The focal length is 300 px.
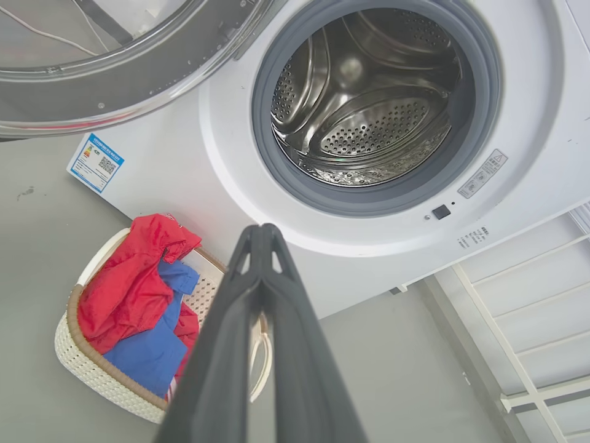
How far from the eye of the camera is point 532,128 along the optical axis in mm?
417

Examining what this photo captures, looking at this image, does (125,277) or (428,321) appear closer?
(125,277)

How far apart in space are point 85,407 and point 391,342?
1026 mm

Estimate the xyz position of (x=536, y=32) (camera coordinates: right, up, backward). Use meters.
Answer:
(0.287, 0.224, -0.353)

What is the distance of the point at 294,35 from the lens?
38.9 cm

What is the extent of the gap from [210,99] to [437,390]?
1352mm

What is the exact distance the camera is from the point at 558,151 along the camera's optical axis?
0.418 metres

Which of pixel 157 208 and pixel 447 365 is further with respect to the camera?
pixel 447 365

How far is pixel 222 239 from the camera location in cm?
59.1

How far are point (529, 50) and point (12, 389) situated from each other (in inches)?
31.12

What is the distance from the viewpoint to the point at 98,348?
40.6 centimetres

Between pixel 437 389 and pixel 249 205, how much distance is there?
116.8cm

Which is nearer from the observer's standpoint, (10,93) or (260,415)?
(10,93)

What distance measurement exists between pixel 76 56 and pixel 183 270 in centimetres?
34.6

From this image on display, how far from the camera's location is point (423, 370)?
1.226 meters

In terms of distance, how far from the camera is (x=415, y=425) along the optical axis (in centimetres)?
99.1

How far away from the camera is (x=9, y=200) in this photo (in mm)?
465

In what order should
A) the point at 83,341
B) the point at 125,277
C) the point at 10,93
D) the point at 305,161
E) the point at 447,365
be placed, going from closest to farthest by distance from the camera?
the point at 10,93 < the point at 83,341 < the point at 125,277 < the point at 305,161 < the point at 447,365

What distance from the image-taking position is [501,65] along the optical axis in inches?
14.95

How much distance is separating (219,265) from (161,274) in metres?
0.102

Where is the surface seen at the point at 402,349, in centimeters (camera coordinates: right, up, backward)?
(41.5, -49.7, -120.2)

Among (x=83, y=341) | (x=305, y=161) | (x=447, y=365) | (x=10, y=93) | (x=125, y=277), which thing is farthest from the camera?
(x=447, y=365)

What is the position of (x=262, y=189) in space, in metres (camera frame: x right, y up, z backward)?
(-0.060, 0.056, -0.530)
